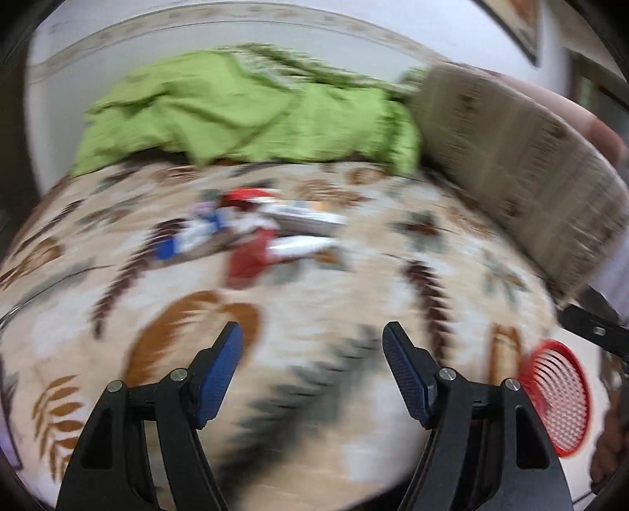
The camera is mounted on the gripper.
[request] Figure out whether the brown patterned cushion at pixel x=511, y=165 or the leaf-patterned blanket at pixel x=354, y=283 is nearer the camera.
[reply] leaf-patterned blanket
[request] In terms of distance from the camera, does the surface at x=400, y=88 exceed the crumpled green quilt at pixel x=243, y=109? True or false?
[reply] true
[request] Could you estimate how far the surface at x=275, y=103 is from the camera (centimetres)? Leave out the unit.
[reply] 54.2
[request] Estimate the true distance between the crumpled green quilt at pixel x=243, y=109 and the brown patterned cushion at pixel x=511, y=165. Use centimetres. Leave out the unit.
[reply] 69.2
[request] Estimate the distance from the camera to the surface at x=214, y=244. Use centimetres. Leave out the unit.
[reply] 28.3
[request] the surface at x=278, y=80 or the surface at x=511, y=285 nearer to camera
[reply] surface at x=511, y=285
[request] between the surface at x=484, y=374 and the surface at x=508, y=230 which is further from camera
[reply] surface at x=508, y=230
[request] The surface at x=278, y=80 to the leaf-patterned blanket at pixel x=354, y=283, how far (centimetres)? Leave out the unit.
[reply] 59.1
